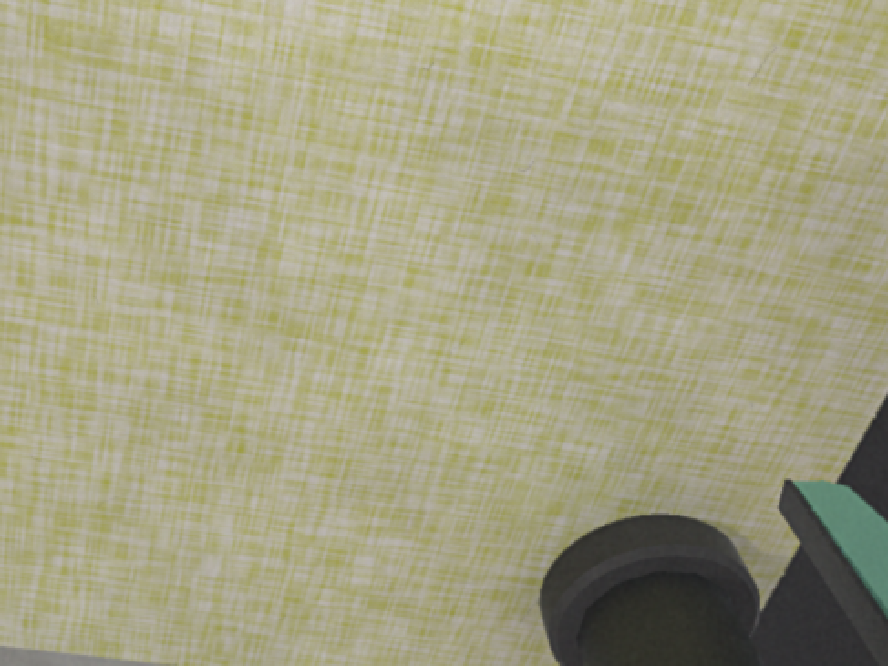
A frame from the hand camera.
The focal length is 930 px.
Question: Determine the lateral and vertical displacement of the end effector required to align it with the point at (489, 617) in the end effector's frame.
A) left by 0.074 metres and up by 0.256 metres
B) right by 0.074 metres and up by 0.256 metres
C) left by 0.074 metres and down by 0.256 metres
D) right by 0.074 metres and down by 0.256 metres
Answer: D

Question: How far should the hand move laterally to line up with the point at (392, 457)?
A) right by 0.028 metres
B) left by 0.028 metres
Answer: A

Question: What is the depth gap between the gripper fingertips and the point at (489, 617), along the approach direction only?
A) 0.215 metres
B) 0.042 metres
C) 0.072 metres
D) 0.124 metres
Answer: A

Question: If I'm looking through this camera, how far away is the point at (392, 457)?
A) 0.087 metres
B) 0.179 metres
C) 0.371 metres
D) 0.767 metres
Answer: C

